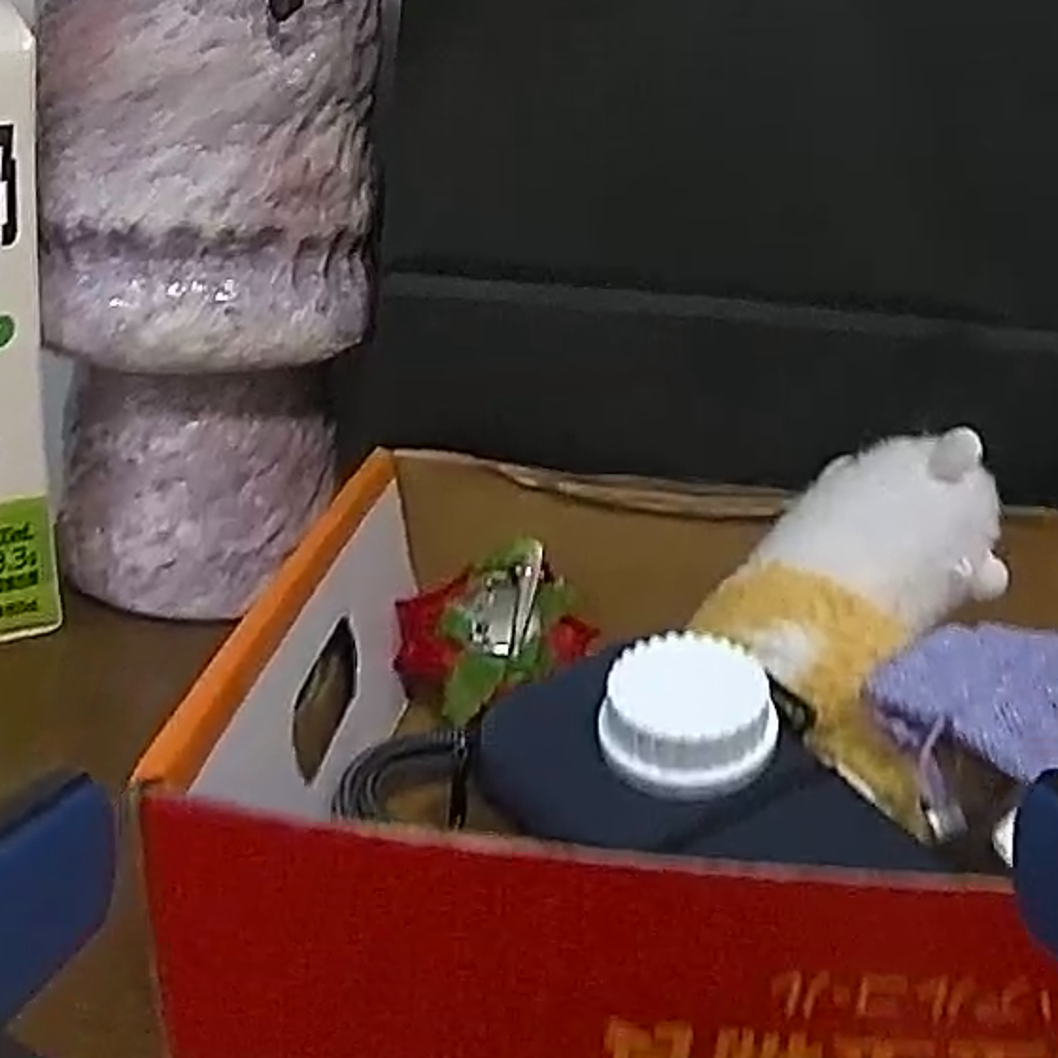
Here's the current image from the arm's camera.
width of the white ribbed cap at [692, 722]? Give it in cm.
Around 3.9 centimetres across.
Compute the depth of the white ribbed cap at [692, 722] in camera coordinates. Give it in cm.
Roughly 30.4 centimetres.
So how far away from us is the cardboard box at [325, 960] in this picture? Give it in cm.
24.3 centimetres, roughly.
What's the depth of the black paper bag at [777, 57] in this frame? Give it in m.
I'd estimate 0.440 metres.
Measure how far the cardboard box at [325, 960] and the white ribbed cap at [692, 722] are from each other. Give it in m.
My estimate is 0.100 metres.
